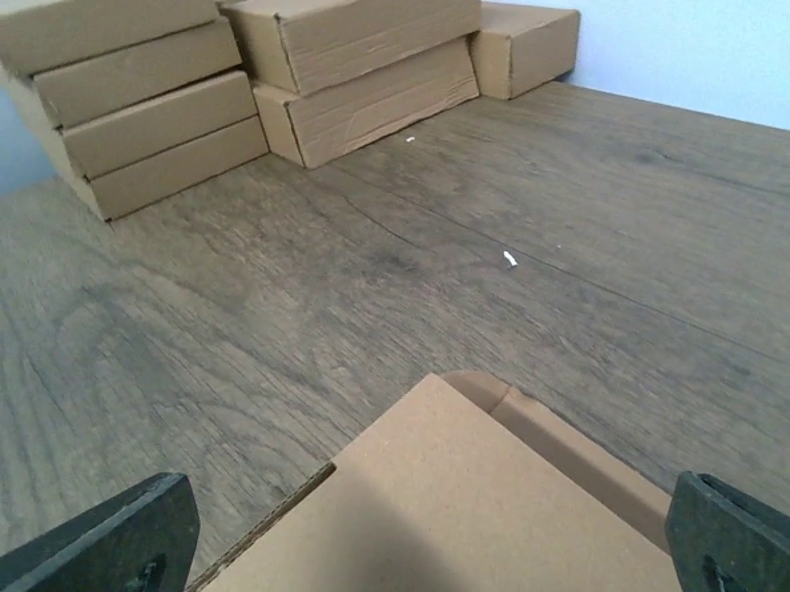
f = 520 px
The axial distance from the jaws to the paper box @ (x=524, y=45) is 42.3 centimetres.
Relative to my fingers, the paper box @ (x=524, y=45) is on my right.
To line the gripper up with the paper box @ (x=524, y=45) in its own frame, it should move 7.9 centimetres right and 9.6 centimetres up.
